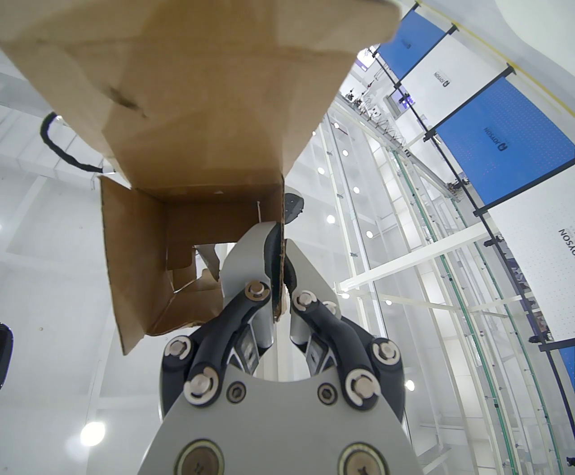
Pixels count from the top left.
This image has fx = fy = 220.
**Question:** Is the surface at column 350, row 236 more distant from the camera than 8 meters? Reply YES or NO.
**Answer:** NO

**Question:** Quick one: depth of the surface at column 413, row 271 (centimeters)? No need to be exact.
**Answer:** 509 centimeters

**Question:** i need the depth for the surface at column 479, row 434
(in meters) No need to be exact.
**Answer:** 3.67 meters

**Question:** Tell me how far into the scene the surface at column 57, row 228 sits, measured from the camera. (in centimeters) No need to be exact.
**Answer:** 459 centimeters

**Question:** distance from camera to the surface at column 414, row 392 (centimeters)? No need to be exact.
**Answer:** 424 centimeters

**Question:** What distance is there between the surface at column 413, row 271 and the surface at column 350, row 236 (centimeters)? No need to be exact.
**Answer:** 177 centimeters

